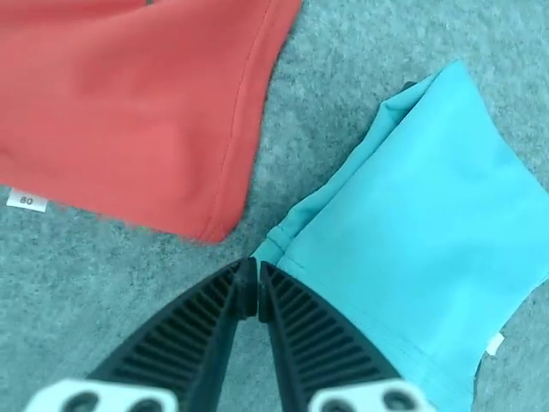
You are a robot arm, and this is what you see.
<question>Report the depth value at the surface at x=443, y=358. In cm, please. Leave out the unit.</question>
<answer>21.0</answer>
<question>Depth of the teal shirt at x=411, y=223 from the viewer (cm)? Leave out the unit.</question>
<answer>21.1</answer>
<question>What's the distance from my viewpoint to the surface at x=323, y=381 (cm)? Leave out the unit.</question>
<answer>8.2</answer>
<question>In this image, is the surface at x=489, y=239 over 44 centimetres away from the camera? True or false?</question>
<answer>False</answer>
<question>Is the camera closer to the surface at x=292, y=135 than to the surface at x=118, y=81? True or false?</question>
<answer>False</answer>
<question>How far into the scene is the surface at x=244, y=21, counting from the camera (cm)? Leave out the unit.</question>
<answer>20.9</answer>
